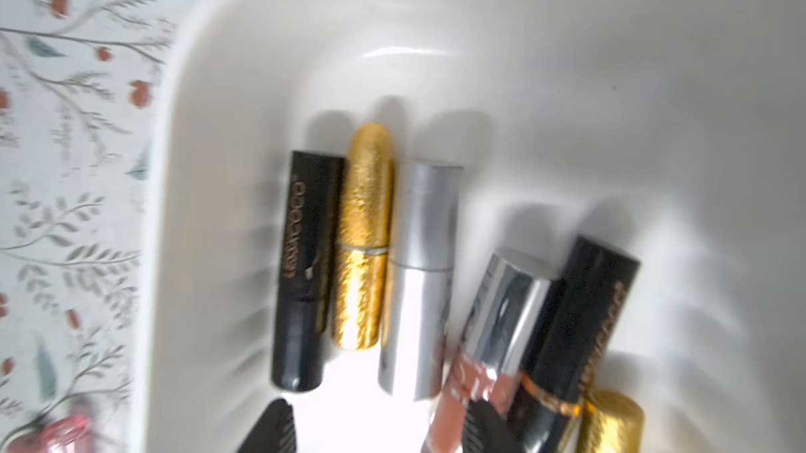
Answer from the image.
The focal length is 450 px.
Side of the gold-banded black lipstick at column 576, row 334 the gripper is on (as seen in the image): left
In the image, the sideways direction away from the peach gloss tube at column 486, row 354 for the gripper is left.
